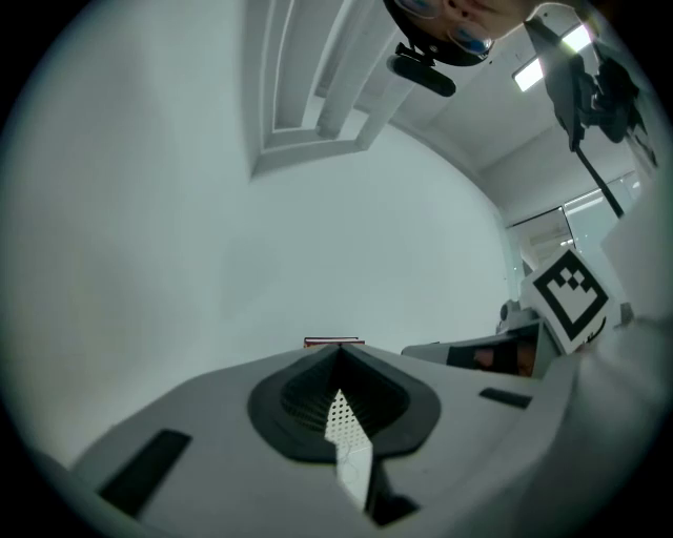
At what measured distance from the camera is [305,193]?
2.037 feet

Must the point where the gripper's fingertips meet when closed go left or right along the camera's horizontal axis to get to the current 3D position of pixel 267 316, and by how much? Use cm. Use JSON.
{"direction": "left", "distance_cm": 23.6}

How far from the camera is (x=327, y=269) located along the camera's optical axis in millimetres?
581

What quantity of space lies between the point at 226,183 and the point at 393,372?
0.540 m

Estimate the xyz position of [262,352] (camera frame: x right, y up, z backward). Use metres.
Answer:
(-0.241, -0.274, -0.442)

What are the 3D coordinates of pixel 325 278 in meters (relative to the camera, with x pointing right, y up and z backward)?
(-0.046, -0.044, -0.570)

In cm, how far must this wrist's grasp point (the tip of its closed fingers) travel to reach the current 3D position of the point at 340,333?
47.0

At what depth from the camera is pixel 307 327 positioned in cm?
51.1

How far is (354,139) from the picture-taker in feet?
2.689

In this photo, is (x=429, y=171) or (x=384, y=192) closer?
(x=384, y=192)

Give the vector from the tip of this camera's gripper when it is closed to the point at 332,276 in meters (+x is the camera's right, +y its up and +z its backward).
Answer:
(-0.027, 0.017, -0.471)

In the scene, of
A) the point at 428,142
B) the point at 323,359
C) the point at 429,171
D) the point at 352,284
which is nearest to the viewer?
the point at 323,359

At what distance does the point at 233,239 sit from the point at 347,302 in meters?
0.465

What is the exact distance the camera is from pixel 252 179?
0.559 meters

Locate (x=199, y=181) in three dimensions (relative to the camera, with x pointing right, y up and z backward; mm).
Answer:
(-282, 175, -237)

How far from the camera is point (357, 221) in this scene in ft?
2.206

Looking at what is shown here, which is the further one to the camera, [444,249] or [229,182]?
[444,249]

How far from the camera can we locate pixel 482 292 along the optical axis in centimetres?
93.1

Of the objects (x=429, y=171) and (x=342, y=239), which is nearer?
(x=342, y=239)

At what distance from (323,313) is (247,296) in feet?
0.853

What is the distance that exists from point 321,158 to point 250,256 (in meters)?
0.584

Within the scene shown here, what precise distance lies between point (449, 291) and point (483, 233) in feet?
2.962

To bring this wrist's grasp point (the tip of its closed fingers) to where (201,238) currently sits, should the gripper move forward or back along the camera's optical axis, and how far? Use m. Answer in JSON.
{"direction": "forward", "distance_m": 0.191}

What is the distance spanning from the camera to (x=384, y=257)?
67.8cm

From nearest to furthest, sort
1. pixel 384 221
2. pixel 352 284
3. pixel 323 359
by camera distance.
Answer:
pixel 323 359 < pixel 352 284 < pixel 384 221

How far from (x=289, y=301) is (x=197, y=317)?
0.278m

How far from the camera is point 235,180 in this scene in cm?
41.6
